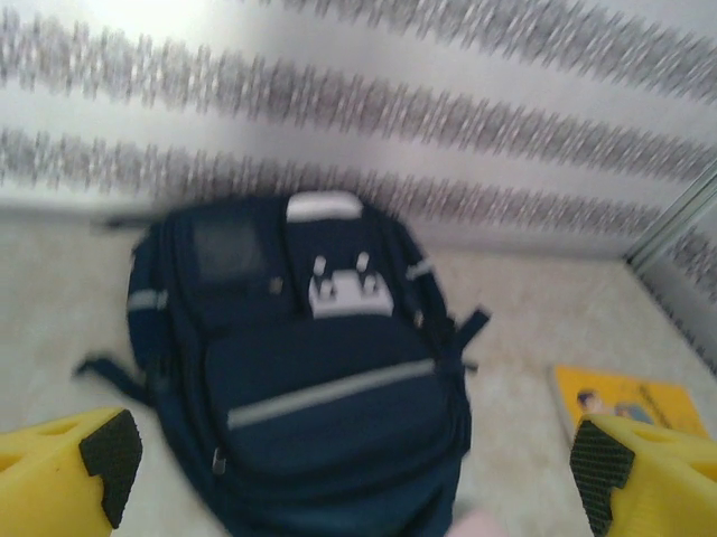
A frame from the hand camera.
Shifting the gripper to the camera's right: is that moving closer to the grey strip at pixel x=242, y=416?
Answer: no
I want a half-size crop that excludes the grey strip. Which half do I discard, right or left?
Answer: left
